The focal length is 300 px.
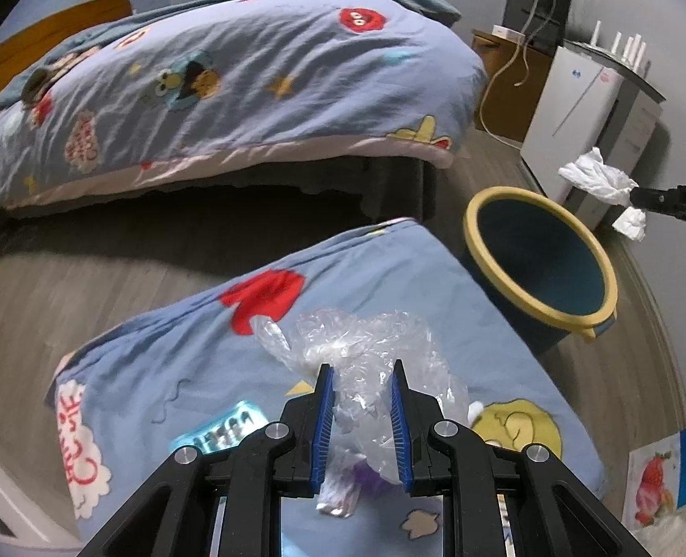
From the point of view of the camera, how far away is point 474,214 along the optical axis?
1.222ft

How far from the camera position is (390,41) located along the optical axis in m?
0.33

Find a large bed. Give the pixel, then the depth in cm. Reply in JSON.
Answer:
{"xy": [215, 80], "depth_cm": 41.3}

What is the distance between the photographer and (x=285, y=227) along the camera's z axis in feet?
2.35

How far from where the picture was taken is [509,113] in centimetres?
111.2

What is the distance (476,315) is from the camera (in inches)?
12.10

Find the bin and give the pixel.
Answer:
(476,228)

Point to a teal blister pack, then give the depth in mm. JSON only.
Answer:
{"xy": [225, 428], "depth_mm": 225}

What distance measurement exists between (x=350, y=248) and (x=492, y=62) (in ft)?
4.27

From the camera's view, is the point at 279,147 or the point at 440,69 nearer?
the point at 440,69

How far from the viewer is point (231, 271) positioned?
63.3 cm

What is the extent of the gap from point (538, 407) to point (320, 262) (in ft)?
0.92

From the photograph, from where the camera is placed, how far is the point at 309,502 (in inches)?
7.70

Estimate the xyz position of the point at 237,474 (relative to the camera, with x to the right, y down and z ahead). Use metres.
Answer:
(-0.024, 0.043, 0.055)

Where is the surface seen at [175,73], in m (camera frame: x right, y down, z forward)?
(-0.313, -0.381, 0.402)

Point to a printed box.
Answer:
(679, 470)

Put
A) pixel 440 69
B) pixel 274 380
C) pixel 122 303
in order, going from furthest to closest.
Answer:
pixel 122 303, pixel 440 69, pixel 274 380

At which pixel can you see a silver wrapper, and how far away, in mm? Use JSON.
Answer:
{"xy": [338, 490], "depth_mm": 199}

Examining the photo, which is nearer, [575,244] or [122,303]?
[575,244]

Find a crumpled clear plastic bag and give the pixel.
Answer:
(363, 347)

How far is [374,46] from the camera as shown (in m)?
0.34

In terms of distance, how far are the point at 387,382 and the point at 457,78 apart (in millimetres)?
395

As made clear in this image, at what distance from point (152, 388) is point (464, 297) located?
34.5cm
